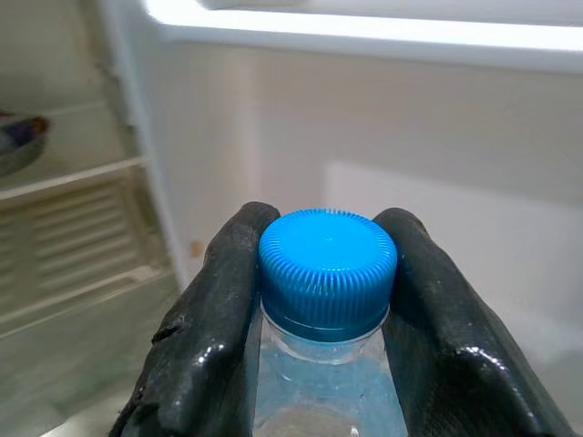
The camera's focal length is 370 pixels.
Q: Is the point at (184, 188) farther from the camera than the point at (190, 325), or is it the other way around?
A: the point at (184, 188)
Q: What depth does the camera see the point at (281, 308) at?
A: around 0.074 metres
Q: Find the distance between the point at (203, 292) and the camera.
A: around 0.065 metres
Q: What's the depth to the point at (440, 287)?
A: around 0.065 metres
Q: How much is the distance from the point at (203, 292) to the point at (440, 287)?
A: around 0.042 metres
